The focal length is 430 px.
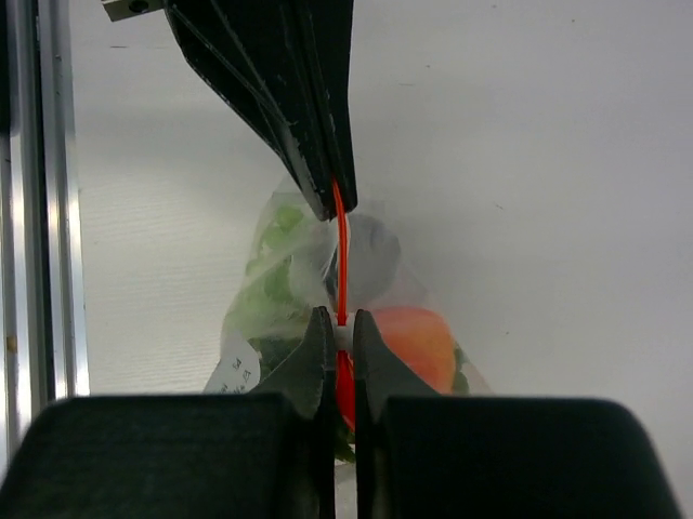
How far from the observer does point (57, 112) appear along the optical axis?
383 mm

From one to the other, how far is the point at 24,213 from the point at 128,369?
16.3 cm

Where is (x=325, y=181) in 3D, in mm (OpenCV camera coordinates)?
(-8, -27, 138)

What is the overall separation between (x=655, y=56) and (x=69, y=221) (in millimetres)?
627

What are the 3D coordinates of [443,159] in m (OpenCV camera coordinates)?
(0.092, -0.104, 0.422)

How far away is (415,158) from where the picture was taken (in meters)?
0.418

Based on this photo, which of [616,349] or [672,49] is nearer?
[616,349]

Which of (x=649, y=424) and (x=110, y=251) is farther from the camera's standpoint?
(x=649, y=424)

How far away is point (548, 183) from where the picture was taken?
0.434 meters

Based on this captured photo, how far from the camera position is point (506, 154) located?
43.2 cm

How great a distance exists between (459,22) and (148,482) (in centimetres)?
51.1

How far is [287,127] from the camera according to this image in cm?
12.4

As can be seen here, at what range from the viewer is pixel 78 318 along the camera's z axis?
14.20 inches

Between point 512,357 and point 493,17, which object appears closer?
point 512,357

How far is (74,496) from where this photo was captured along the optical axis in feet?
0.095

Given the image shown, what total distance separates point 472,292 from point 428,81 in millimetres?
218

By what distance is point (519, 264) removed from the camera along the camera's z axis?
1.375 ft
